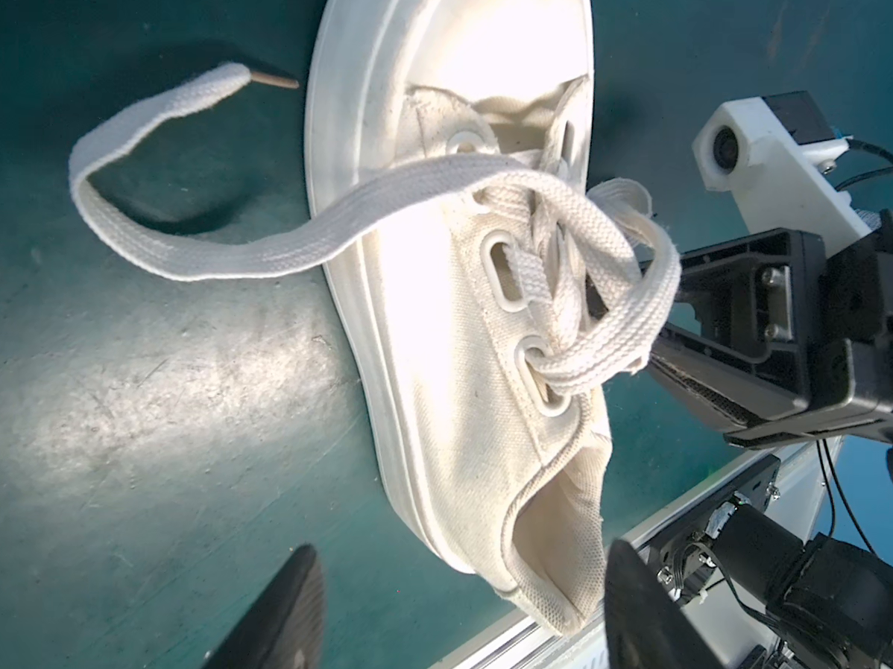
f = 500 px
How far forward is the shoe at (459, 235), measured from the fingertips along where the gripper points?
Roughly 81 mm.
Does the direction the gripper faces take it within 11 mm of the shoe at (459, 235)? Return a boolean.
false
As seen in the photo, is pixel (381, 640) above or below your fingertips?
Below.
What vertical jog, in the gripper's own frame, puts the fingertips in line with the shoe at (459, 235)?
Up 25 mm.
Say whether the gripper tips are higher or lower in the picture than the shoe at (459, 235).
Lower.
